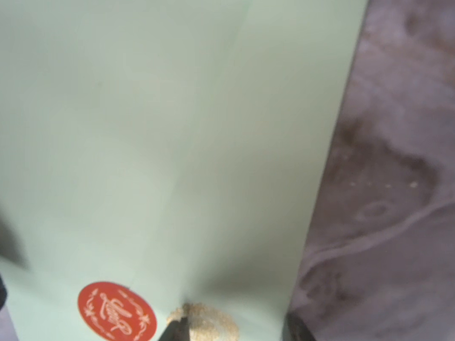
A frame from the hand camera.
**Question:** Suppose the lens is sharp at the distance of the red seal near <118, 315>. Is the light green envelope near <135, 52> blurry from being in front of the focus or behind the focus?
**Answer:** in front of the focus

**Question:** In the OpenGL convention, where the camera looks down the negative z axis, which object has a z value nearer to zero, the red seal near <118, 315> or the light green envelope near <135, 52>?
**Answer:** the light green envelope

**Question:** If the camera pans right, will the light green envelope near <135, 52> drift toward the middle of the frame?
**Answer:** no

